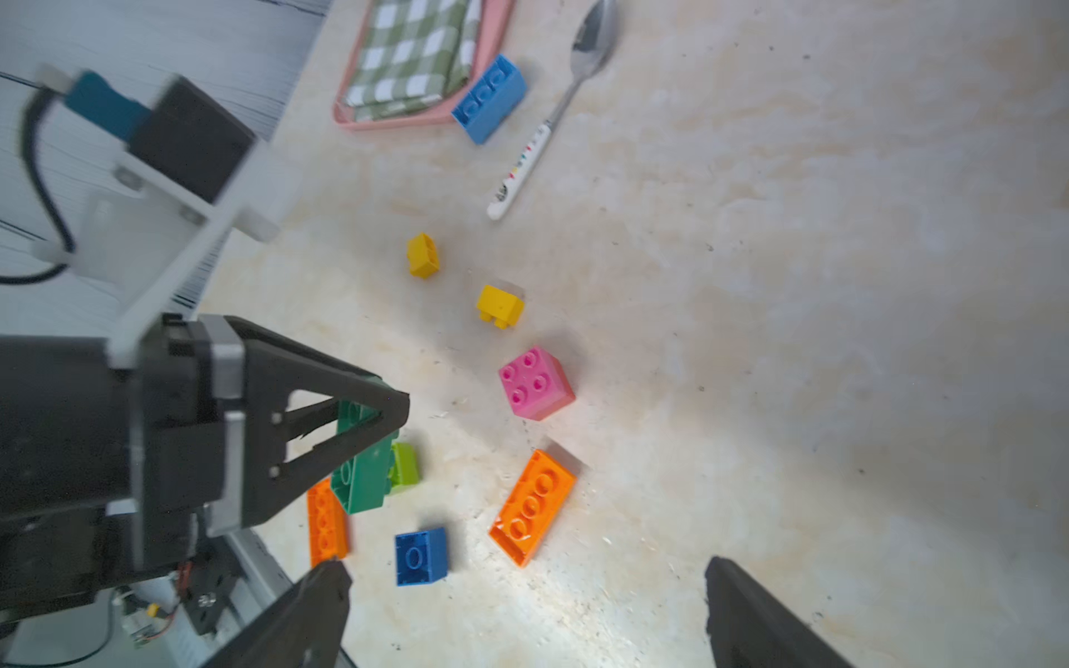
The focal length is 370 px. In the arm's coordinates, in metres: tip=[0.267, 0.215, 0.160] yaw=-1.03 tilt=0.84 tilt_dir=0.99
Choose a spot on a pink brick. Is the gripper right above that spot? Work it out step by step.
Pink brick: at (532, 377)
Where the gripper would land: (638, 511)
Gap right in the image: about -0.052 m
Gap up in the image: about 0.072 m
Image right, in the arm's axes = (cos(yaw), sin(yaw)) = (cos(-1.03), sin(-1.03)) = (0.515, -0.857)
Image up, in the arm's axes = (-sin(yaw), cos(yaw)) = (0.857, 0.515)
Move = gap right * image right + gap up * image up = -0.052 * (0.515, -0.857) + 0.072 * (0.857, 0.515) = (0.035, 0.082) m
Goal = tip + move = (0.267, 0.215) + (0.035, 0.082) = (0.302, 0.297) m
Length of the move = sqrt(0.035^2 + 0.082^2) = 0.089 m
Lined up (within 0.02 m)? 0.089 >= 0.02, so no
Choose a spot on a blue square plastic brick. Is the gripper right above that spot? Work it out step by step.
Blue square plastic brick: at (499, 89)
Where the gripper would land: (638, 511)
Gap right in the image: about -0.087 m
Gap up in the image: about 0.308 m
Image right, in the arm's axes = (cos(yaw), sin(yaw)) = (cos(-1.03), sin(-1.03)) = (0.515, -0.857)
Image up, in the arm's axes = (-sin(yaw), cos(yaw)) = (0.857, 0.515)
Move = gap right * image right + gap up * image up = -0.087 * (0.515, -0.857) + 0.308 * (0.857, 0.515) = (0.219, 0.233) m
Goal = tip + move = (0.267, 0.215) + (0.219, 0.233) = (0.486, 0.448) m
Length of the move = sqrt(0.219^2 + 0.233^2) = 0.320 m
Lined up (within 0.02 m)? 0.320 >= 0.02, so no
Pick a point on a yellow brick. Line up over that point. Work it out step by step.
Yellow brick: at (421, 246)
Where the gripper would land: (638, 511)
Gap right in the image: about -0.167 m
Gap up in the image: about 0.194 m
Image right, in the arm's axes = (cos(yaw), sin(yaw)) = (cos(-1.03), sin(-1.03)) = (0.515, -0.857)
Image up, in the arm's axes = (-sin(yaw), cos(yaw)) = (0.857, 0.515)
Move = gap right * image right + gap up * image up = -0.167 * (0.515, -0.857) + 0.194 * (0.857, 0.515) = (0.080, 0.243) m
Goal = tip + move = (0.267, 0.215) + (0.080, 0.243) = (0.347, 0.458) m
Length of the move = sqrt(0.080^2 + 0.243^2) = 0.256 m
Already lined up (within 0.02 m)? 0.256 >= 0.02, so no
